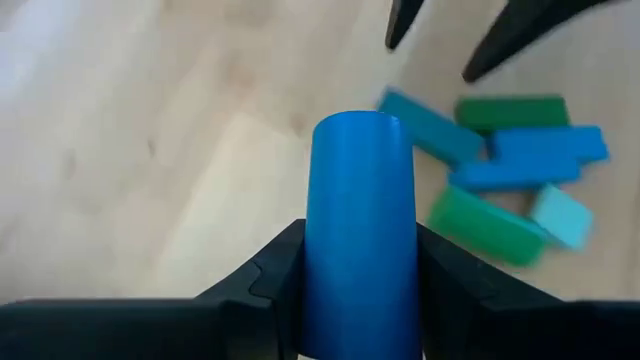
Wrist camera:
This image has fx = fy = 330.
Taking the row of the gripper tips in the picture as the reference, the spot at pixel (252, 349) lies below it.
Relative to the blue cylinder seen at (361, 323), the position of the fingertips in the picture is higher.
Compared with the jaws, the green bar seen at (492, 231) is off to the right.
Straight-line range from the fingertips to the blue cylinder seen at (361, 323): 4 centimeters.
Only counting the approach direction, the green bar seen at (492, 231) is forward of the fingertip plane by 7 centimeters.
